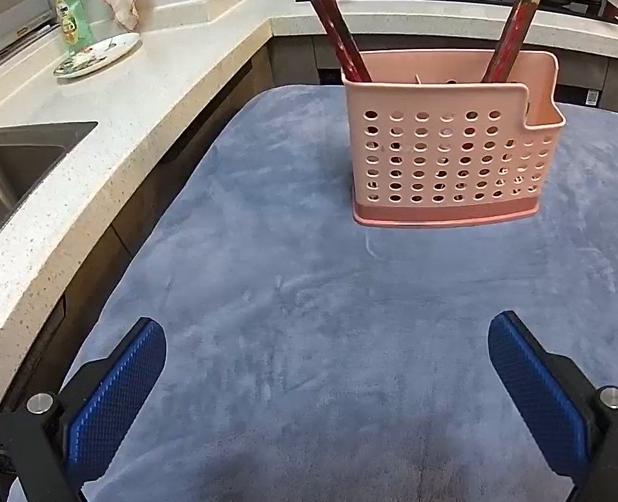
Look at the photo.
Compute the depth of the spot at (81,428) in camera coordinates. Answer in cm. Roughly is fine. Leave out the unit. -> 7
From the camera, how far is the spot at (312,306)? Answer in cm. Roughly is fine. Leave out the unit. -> 32
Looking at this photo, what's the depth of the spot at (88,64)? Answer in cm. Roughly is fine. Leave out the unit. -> 65
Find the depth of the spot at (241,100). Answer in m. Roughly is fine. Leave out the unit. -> 0.62
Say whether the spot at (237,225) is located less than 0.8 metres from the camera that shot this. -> Yes
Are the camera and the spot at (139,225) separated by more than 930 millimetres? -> No
